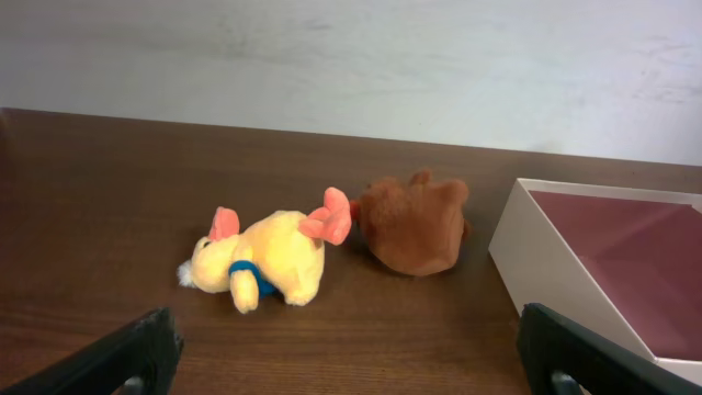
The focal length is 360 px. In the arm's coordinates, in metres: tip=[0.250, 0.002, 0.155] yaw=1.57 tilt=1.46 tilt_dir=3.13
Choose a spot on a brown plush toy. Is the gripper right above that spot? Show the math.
Brown plush toy: at (408, 214)
Going straight down, the gripper lands: below the image
Offset right in the image ≈ 0.063 m
Offset up in the image ≈ 0.207 m
Image right, in the arm's axes = (cos(yaw), sin(yaw)) = (cos(1.57), sin(1.57)) = (0.001, 1.000)
Image up, in the arm's axes = (-sin(yaw), cos(yaw)) = (-1.000, 0.001)
Move = offset right × image right + offset up × image up = 0.063 × (0.001, 1.000) + 0.207 × (-1.000, 0.001) = (-0.207, 0.063) m
New position = tip + move = (0.250, 0.002) + (-0.207, 0.063) = (0.043, 0.065) m
Length of the move = √((-0.207)² + 0.063²) = 0.216 m
Lined up (within 0.02 m)? 0.216 ≥ 0.02, so no
